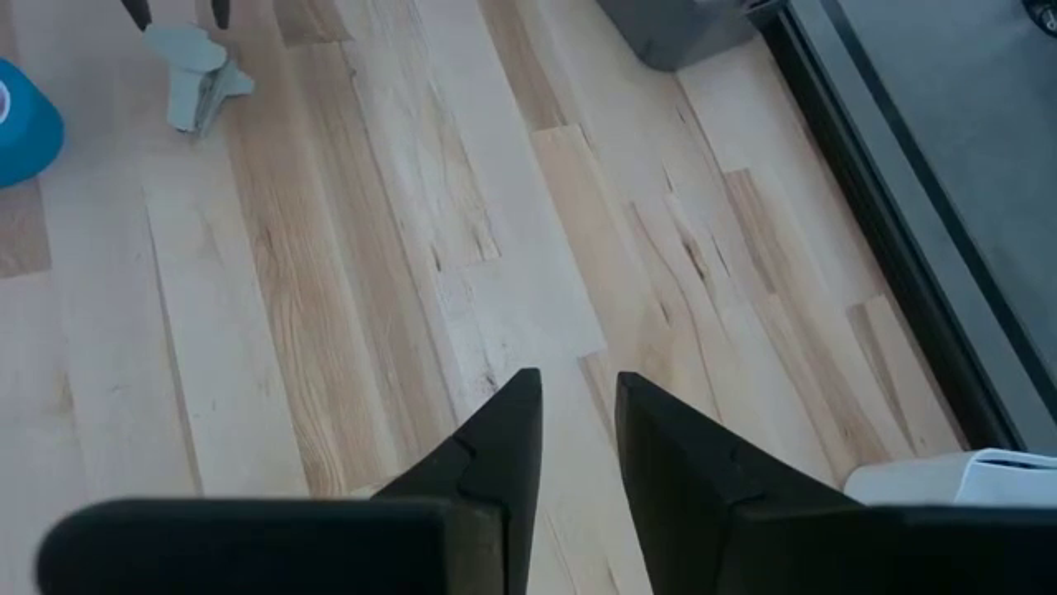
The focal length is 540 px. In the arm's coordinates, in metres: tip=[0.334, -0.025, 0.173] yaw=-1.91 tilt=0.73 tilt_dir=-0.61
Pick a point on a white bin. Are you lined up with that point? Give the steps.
White bin: pixel (985, 478)
Where the gripper would land if lowered straight down: (462, 451)
Gap right in the image ≈ 0.281 m
Gap up in the image ≈ -0.012 m
Image right, in the arm's axes = (cos(yaw), sin(yaw)) = (cos(-1.91), sin(-1.91)) = (-0.333, -0.943)
Image up, in the arm's axes = (-sin(yaw), cos(yaw)) = (0.943, -0.333)
Move = gap right × image right + gap up × image up = 0.281 × (-0.333, -0.943) + (-0.012) × (0.943, -0.333) = (-0.105, -0.261) m
Target = tip + move = (0.334, -0.025) + (-0.105, -0.261) = (0.229, -0.286) m
Length of the move = √((-0.105)² + (-0.261)²) = 0.281 m
Lined up (within 0.02 m)? 0.281 ≥ 0.02, so no
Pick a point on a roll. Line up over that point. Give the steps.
Roll: pixel (30, 121)
Where the gripper would land if lowered straight down: (462, 451)
Gap right in the image ≈ -0.220 m
Gap up in the image ≈ 0.146 m
Image right, in the arm's axes = (cos(yaw), sin(yaw)) = (cos(-1.91), sin(-1.91)) = (-0.333, -0.943)
Image up, in the arm's axes = (-sin(yaw), cos(yaw)) = (0.943, -0.333)
Move = gap right × image right + gap up × image up = -0.220 × (-0.333, -0.943) + 0.146 × (0.943, -0.333) = (0.211, 0.159) m
Target = tip + move = (0.334, -0.025) + (0.211, 0.159) = (0.545, 0.134) m
Length of the move = √(0.211² + 0.159²) = 0.264 m
Already lined up (within 0.02 m)? 0.264 ≥ 0.02, so no
